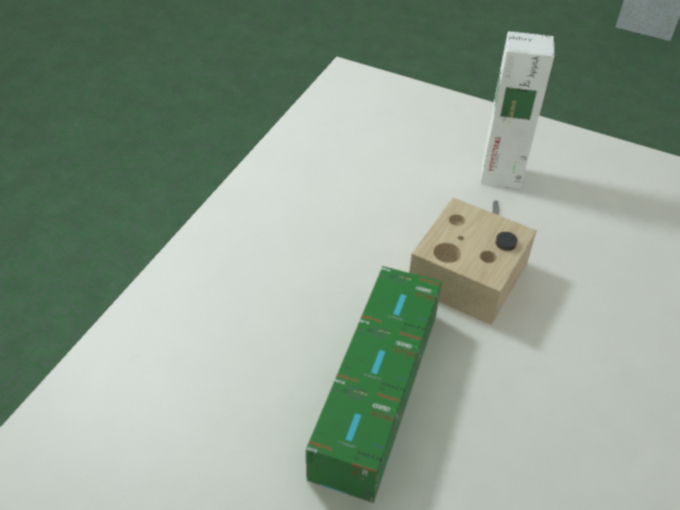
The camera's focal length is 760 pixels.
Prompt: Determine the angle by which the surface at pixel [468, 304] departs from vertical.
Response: 0 degrees

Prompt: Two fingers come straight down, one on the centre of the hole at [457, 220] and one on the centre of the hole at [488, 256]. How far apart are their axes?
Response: 0.058 metres

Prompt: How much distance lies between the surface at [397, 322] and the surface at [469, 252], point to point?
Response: 0.119 metres

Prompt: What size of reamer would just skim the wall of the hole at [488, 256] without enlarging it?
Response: 0.017 metres

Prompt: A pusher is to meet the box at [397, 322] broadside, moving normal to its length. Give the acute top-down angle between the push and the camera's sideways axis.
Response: 18 degrees

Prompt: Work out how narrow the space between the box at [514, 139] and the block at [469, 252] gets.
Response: 0.093 metres

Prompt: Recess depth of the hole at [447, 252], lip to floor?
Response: 0.018 metres

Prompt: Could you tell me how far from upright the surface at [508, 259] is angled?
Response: 90 degrees

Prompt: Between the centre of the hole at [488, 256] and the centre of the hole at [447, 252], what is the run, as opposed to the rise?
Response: 0.041 metres

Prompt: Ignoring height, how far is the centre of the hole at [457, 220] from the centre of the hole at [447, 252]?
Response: 0.049 metres

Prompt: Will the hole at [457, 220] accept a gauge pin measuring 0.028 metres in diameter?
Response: No

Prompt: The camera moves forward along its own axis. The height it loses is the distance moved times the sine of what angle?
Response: 47 degrees

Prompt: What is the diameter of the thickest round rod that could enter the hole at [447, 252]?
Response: 0.028 metres

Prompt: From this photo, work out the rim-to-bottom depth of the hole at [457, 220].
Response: 0.009 metres

